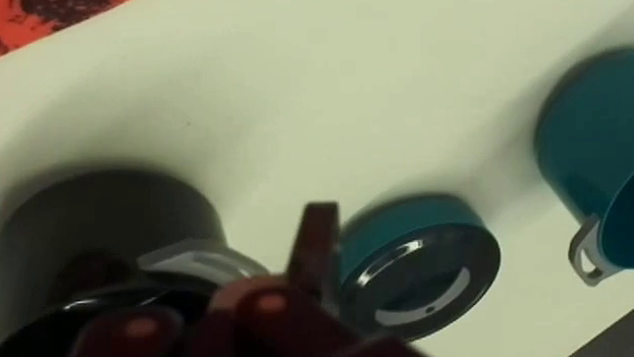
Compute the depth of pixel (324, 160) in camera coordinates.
roughly 414mm
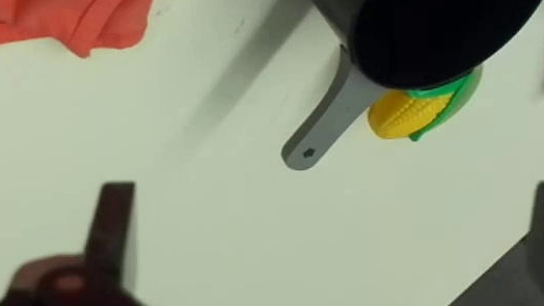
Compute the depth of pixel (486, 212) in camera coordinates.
roughly 758mm
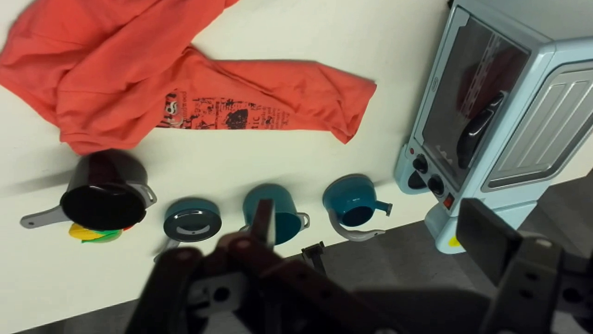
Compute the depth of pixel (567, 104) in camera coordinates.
roughly 457mm
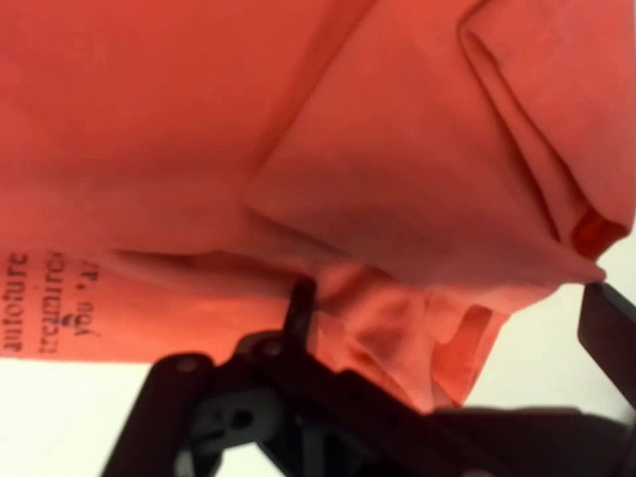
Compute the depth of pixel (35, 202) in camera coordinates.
roughly 125mm
